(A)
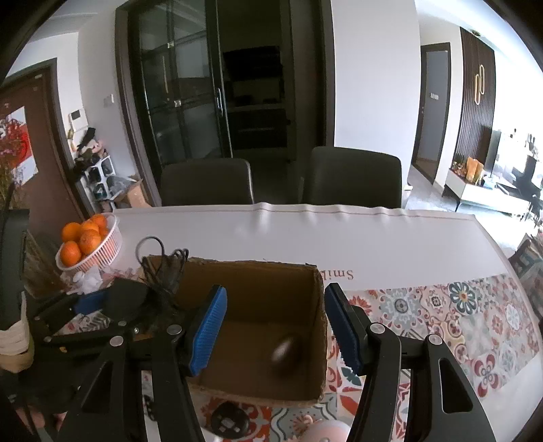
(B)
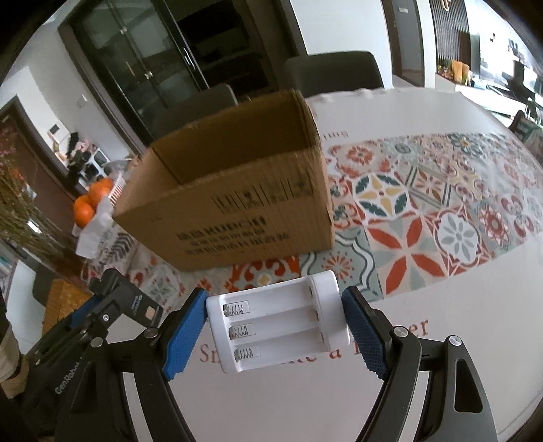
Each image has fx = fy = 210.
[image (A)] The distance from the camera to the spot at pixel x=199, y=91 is 116 cm.
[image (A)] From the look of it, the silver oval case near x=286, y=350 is 26 cm from the camera.
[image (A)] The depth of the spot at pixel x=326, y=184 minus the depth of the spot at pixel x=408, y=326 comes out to 44 cm.
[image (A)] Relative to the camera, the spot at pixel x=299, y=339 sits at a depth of 28 cm.
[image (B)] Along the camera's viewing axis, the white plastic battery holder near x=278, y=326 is 10 cm out.
